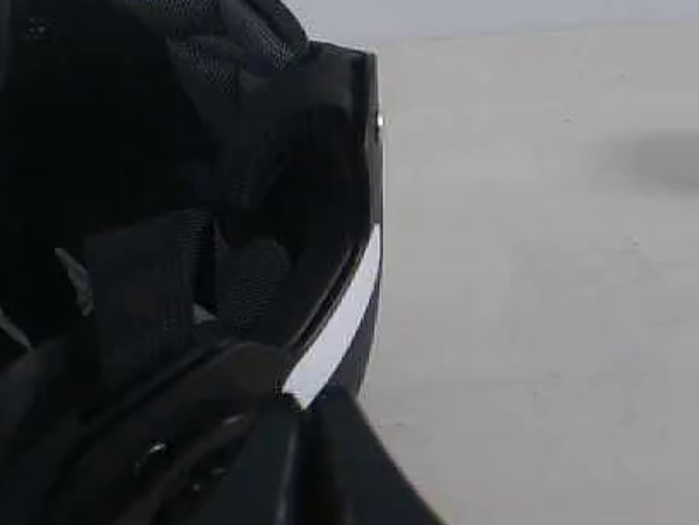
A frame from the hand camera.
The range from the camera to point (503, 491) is 32.8 centimetres.
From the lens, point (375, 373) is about 38.0 centimetres away.
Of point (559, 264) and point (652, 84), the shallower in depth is point (559, 264).
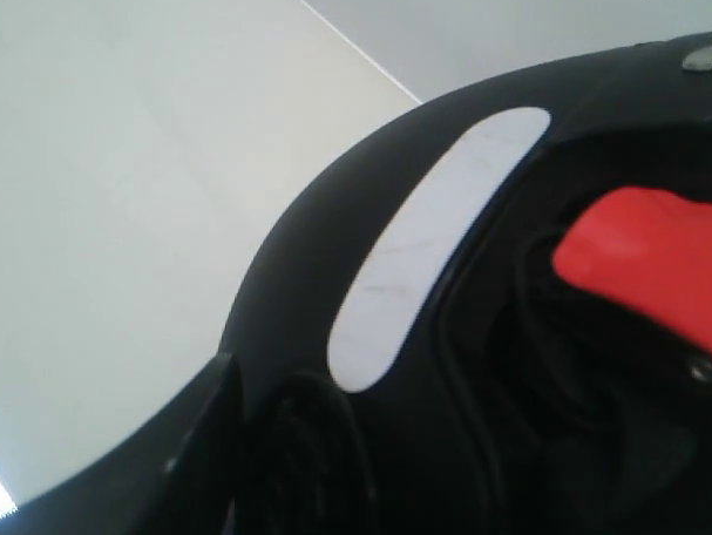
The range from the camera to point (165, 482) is 7.4 centimetres.
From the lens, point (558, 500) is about 7.3 centimetres away.
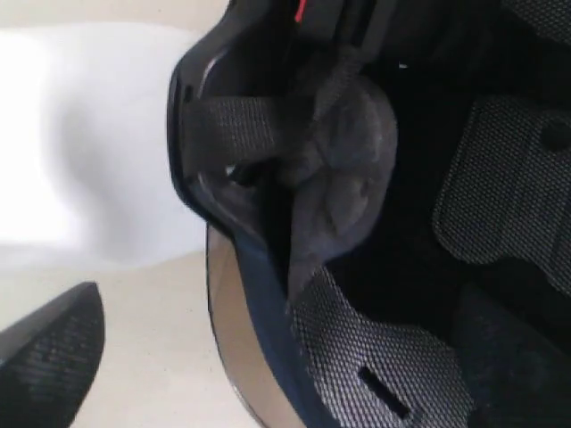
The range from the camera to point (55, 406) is 9.6 centimetres.
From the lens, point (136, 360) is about 34.3 centimetres away.
